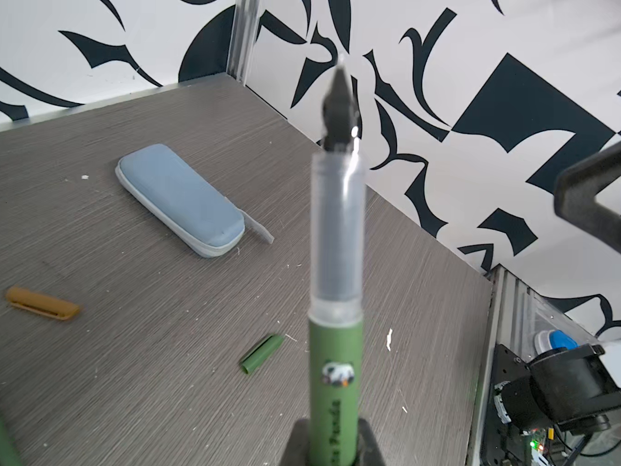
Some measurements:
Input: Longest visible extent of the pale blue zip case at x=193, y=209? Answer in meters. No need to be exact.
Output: It's about 0.18 m long.
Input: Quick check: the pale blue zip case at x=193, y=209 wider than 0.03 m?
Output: Yep.
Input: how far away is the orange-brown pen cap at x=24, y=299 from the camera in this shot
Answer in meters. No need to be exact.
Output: About 0.29 m from the camera.
